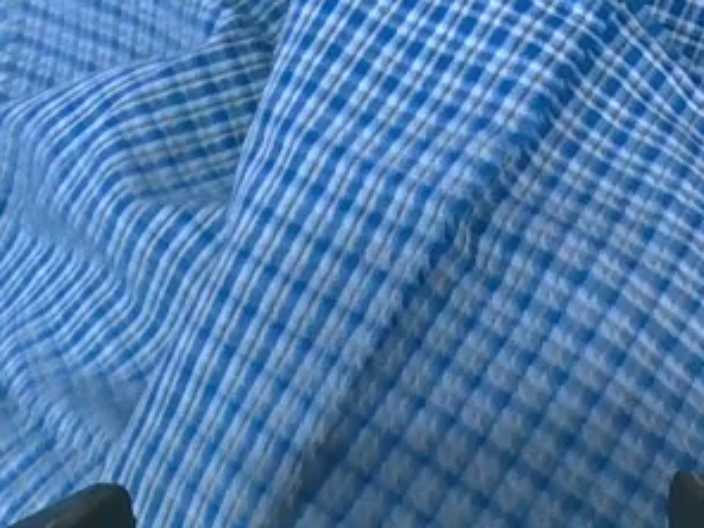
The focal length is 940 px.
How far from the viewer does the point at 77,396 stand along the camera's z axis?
0.240 metres

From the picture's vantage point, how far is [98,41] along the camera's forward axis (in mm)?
284

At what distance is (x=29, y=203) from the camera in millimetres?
259

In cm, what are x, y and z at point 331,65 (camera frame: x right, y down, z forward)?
(-0.4, -3.9, 19.2)

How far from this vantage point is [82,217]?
0.240 metres

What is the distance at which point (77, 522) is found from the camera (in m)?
0.125

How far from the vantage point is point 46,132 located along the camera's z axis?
0.245 meters

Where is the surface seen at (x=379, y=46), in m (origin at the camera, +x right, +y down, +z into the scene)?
(0.006, -0.042, 0.190)

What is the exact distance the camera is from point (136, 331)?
9.29 inches

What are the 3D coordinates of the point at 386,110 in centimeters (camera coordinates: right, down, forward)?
(0.7, -2.9, 18.7)

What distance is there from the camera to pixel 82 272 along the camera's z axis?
0.824 ft

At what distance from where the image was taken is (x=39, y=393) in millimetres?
246
